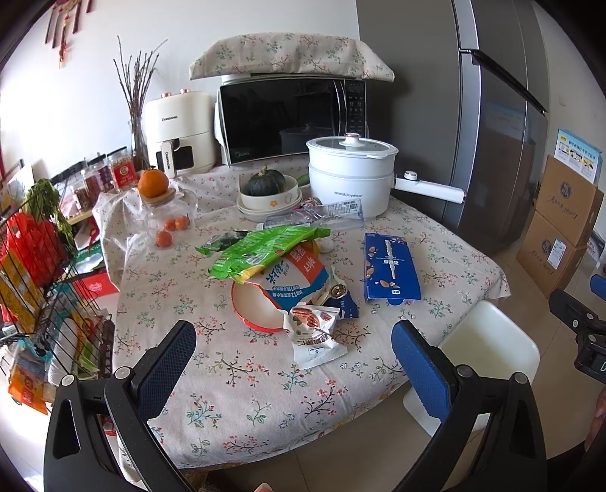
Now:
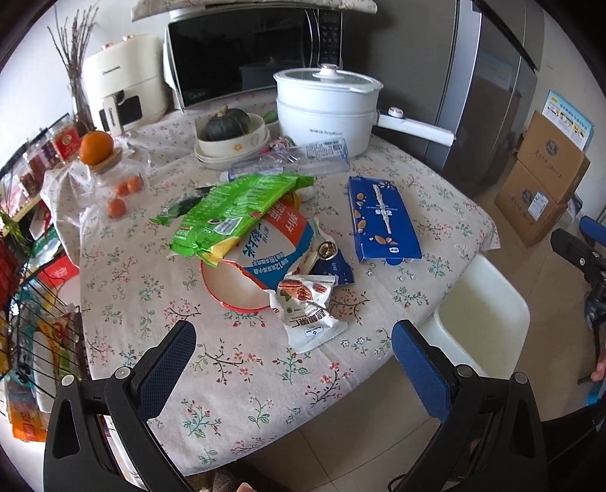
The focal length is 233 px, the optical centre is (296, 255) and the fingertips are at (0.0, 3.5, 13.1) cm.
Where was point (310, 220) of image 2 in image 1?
[327, 267]
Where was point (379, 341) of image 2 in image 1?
[375, 367]
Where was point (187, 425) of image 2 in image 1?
[190, 415]
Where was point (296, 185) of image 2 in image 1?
[315, 234]
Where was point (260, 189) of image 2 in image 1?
[286, 235]
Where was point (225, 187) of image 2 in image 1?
[259, 232]
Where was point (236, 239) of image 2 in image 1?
[261, 266]
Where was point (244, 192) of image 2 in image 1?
[273, 237]
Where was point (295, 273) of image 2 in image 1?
[307, 304]
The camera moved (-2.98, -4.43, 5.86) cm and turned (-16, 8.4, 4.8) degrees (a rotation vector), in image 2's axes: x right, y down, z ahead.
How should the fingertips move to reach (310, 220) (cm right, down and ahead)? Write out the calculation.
In image 1: (327, 267)
Lens distortion: small
Without the rotation = (327, 267) rotated by (16, -8.4, -4.8) degrees = (291, 200)
Shift in y = 200 - 220 = -20 px
Pixels from centre = 200 - 255 = -55 px
Depth = (focal length * move down - pixels from centre * move ahead) / shift = (233 * (-4.43) - (-55) * 5.86) / (-20) = (-1032.19 - (-322.3)) / (-20) = -709.89 / (-20) = 35.5 cm
Right of the camera = (x - centre x) * depth / focal length = (310 - 296) * 35.5 / 233 = 2.1 cm
Down from the camera = (y - centre y) * depth / focal length = (220 - 255) * 35.5 / 233 = -5.3 cm
From the fingertips = (right, down, depth) - fingertips = (2.1, -5.3, 35.5) - (0.0, 3.5, 13.1) = (2.1, -8.8, 22.4) cm
Would the fingertips close on that exact spot? no
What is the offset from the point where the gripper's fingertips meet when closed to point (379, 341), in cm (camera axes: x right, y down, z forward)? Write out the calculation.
In image 1: (375, 367)
Lens distortion: too large to triangulate
Depth by eye ~ 25.3 cm
Right of the camera ~ 10.0 cm
Down from the camera ~ 10.4 cm
From the fingertips = (right, down, depth) - fingertips = (10.0, 10.4, 25.3) - (0.0, 3.5, 13.1) = (10.0, 6.9, 12.2) cm
Would the fingertips close on that exact spot? no
